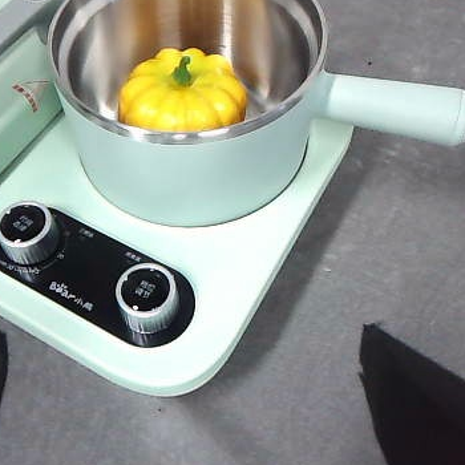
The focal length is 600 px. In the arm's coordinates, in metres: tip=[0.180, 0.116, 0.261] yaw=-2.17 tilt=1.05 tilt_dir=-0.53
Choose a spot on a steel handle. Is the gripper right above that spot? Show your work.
Steel handle: pixel (33, 7)
Spot straight below the gripper: below the image
Error right in the image ~ -0.107 m
Error up in the image ~ 0.281 m
Image right, in the arm's axes = (cos(yaw), sin(yaw)) = (cos(-2.17), sin(-2.17)) = (-0.564, -0.826)
Image up, in the arm's axes = (-sin(yaw), cos(yaw)) = (0.826, -0.564)
Move = error right * image right + error up * image up = -0.107 * (-0.564, -0.826) + 0.281 * (0.826, -0.564) = (0.292, -0.070) m
Goal = tip + move = (0.180, 0.116) + (0.292, -0.070) = (0.472, 0.046) m
Length of the move = sqrt(0.292**2 + (-0.070)**2) = 0.300 m
Lined up (within 0.02 m)? 0.300 >= 0.02, so no
